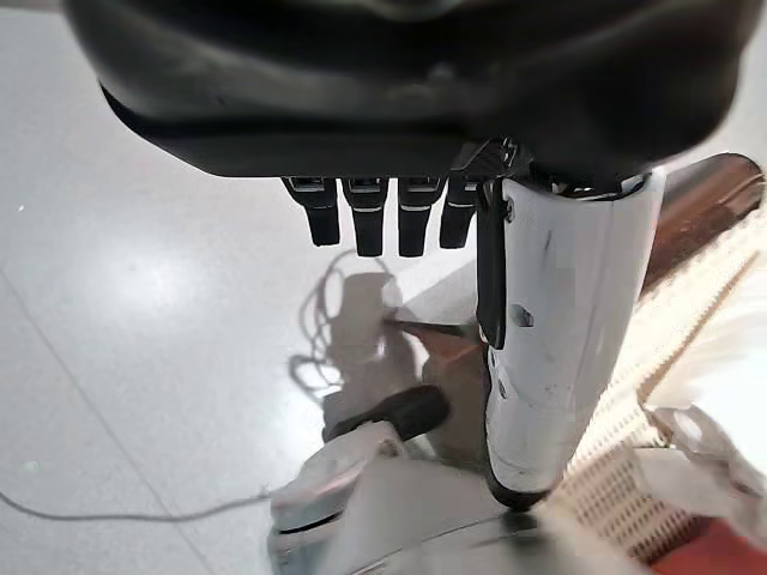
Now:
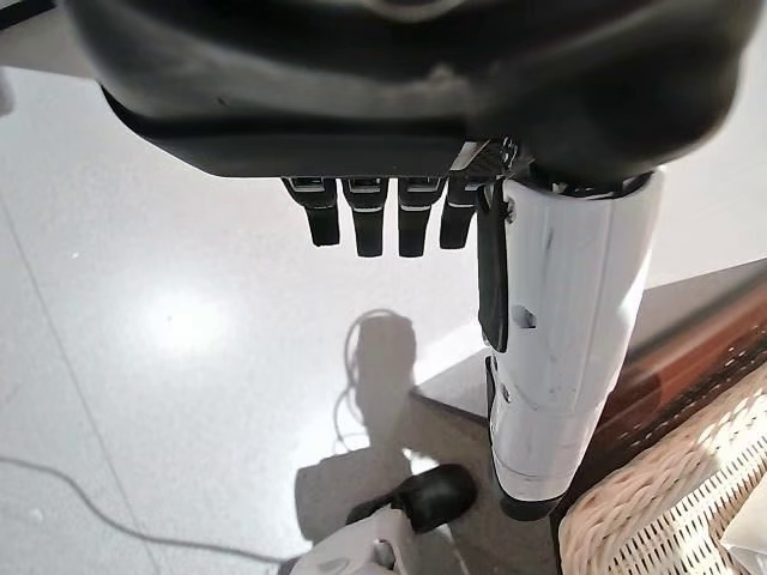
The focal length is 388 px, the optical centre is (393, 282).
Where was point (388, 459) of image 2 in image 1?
[367, 382]
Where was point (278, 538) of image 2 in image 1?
[271, 460]
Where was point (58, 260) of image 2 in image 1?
[0, 217]
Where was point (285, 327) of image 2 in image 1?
[255, 269]
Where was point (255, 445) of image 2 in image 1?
[239, 381]
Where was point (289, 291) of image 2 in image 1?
[254, 233]
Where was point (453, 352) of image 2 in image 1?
[421, 281]
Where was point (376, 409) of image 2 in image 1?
[352, 338]
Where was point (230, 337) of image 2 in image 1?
[199, 282]
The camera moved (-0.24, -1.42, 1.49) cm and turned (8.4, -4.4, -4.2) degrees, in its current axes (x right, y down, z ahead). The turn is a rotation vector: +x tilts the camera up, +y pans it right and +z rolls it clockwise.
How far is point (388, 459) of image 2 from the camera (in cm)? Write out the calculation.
Match in image 1: (367, 382)
Lens distortion: small
Corrected for the turn = (367, 382) rotated by (-8.4, 4.4, 4.2) degrees = (387, 444)
Shift in y = 444 - 459 = -15 px
Pixels from centre = 444 - 282 = 162 px
Depth = (focal length * move down - pixels from centre * move ahead) / shift = (388 * (-1.42) - 162 * 1.49) / (-15) = (-550.96 - 241.38) / (-15) = -792.34 / (-15) = 52.8 cm
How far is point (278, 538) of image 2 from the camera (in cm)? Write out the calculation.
Match in image 1: (271, 460)
Lens distortion: small
Corrected for the turn = (271, 460) rotated by (-8.4, 4.4, 4.2) degrees = (279, 520)
Shift in y = 520 - 538 = -18 px
Pixels from centre = 520 - 282 = 238 px
Depth = (focal length * move down - pixels from centre * move ahead) / shift = (388 * (-1.42) - 238 * 1.49) / (-18) = (-550.96 - 354.62) / (-18) = -905.58 / (-18) = 50.3 cm
